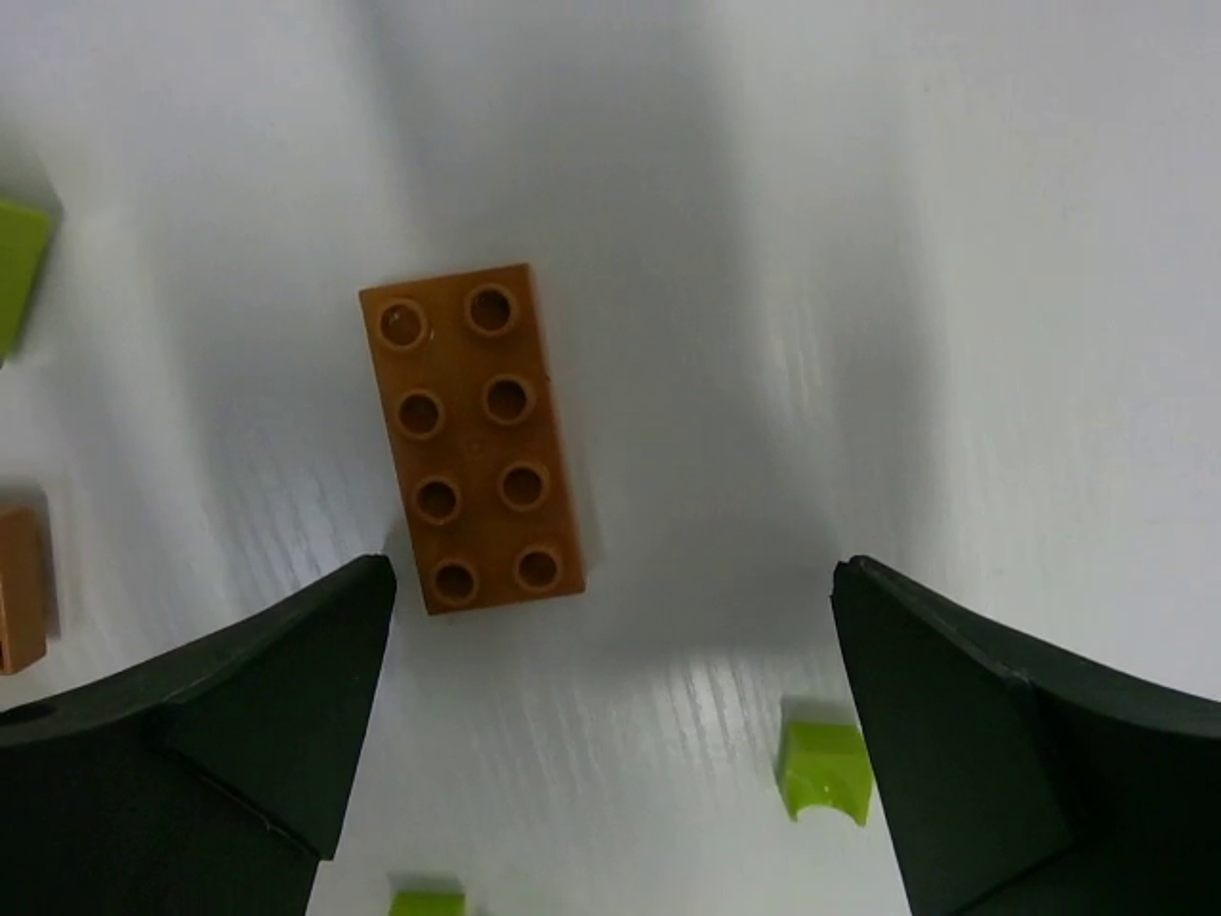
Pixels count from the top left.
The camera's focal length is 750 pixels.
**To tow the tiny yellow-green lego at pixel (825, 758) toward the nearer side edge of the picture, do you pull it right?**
yes

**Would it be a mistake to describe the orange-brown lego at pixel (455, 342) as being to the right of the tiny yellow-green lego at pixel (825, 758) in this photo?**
yes

